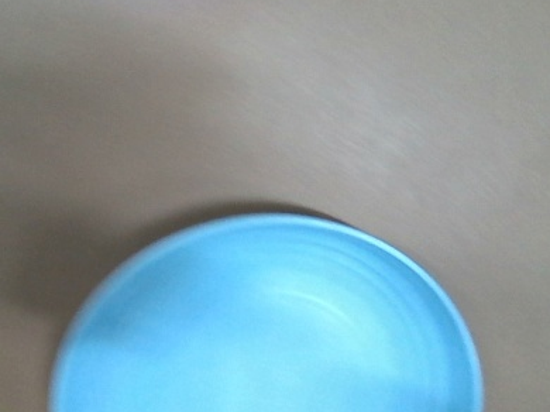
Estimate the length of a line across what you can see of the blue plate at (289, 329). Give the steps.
True size ≈ 18.9 cm
Opposite edges: (62, 342), (481, 392)
Apparent size = sqrt((481 - 62)^2 + (392 - 342)^2) = 422 px
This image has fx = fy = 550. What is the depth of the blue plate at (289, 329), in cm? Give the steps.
Distance from the camera = focal length * true size / apparent size = 550 * 18.9 / 422 = 24.6 cm
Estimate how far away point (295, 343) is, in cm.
26.1
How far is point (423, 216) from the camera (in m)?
0.251
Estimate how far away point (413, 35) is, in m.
0.230
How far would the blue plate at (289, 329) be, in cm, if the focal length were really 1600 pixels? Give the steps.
Distance from the camera = focal length * true size / apparent size = 1600 * 18.9 / 422 = 71.7 cm
